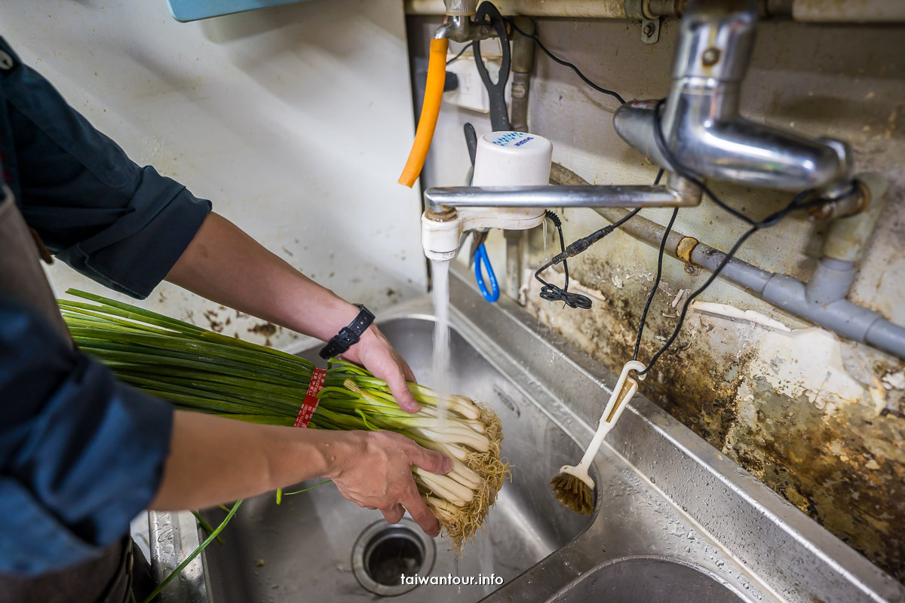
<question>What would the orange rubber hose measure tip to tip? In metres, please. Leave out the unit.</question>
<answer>0.153</answer>
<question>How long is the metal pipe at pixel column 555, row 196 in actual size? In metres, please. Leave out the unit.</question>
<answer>0.207</answer>
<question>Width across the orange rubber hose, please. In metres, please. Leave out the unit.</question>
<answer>0.018</answer>
